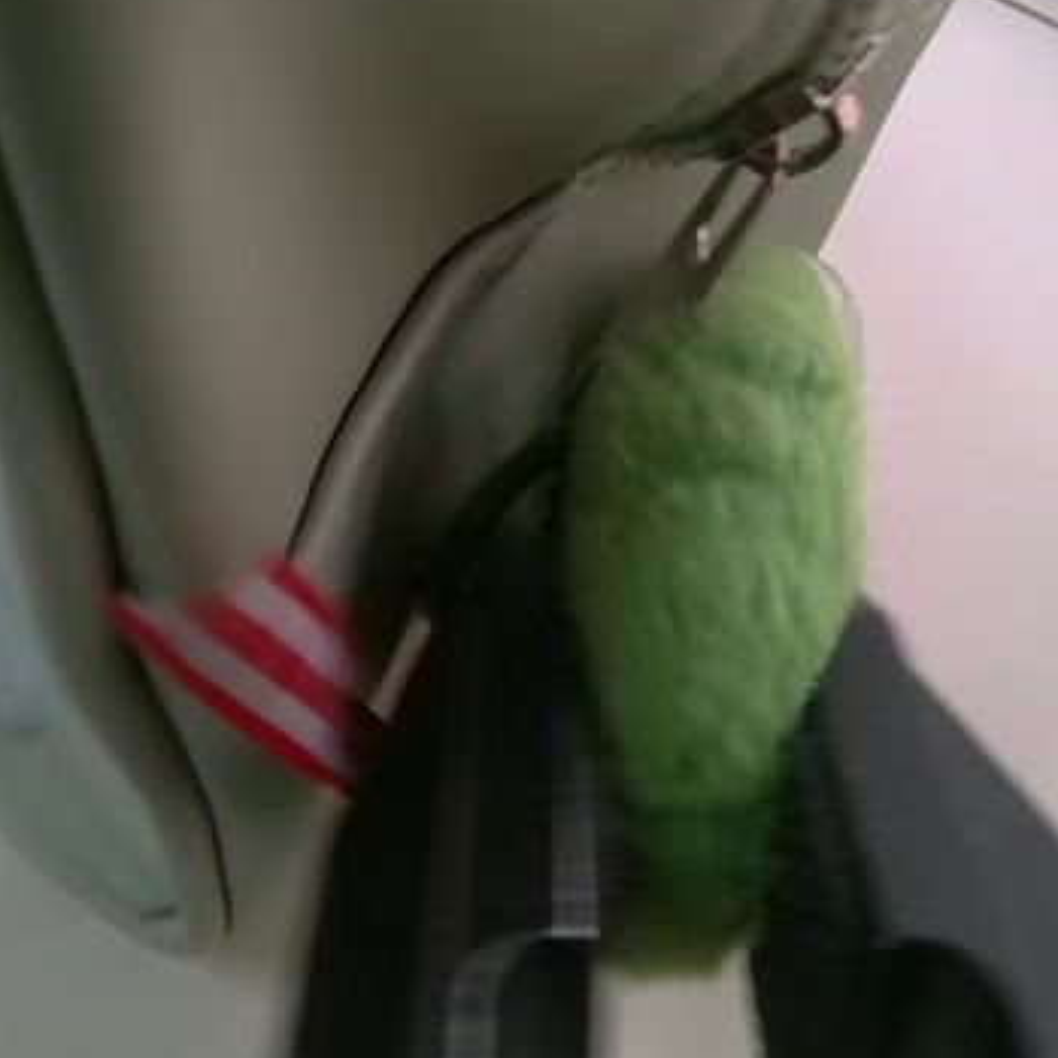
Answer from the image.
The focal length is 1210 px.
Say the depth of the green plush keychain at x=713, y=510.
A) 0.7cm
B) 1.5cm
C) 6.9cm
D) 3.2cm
C
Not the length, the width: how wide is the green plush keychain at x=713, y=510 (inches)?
0.6in
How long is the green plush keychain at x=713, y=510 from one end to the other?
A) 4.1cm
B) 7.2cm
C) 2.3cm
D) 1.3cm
A
